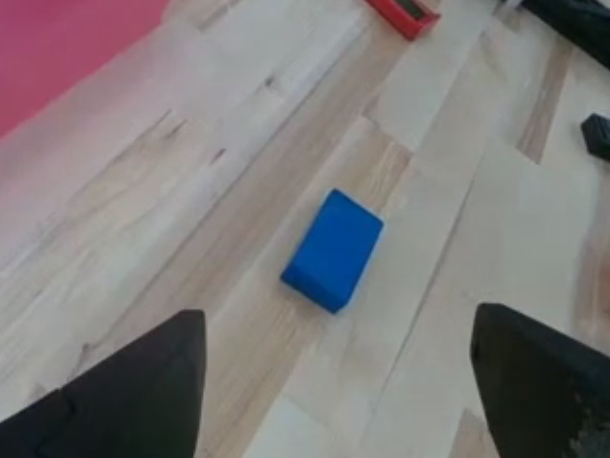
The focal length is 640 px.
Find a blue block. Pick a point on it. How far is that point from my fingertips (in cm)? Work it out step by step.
Where the fingertips would meet: pixel (348, 336), depth ≈ 11.0 cm
Blue block: pixel (327, 267), depth ≈ 32.2 cm
Ahead = object depth − fingertip depth = 32.2 − 11.0 = 21.2 cm
Right of the fingertips ≈ 0.9 cm
Down from the fingertips ≈ 0.2 cm
Total distance = √(ahead² + right² + down²) = √(21.2² + 0.9² + 0.2²) = 21.2 cm
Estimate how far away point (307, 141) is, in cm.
39.1
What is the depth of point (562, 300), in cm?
41.2
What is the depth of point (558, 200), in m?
0.472
